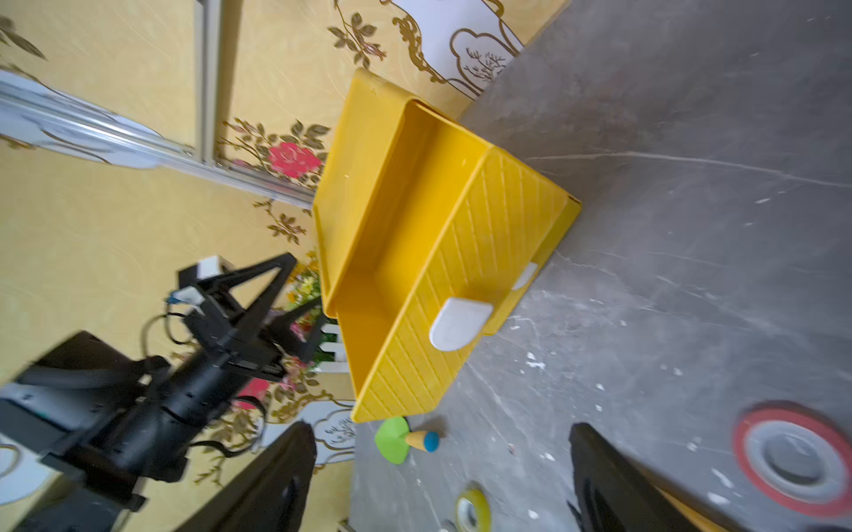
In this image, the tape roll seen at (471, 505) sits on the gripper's right.
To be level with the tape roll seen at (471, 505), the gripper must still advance 14.6 centimeters.
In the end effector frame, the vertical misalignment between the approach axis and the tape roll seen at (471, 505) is 32.1 centimeters down.
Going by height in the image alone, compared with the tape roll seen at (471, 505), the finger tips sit higher.
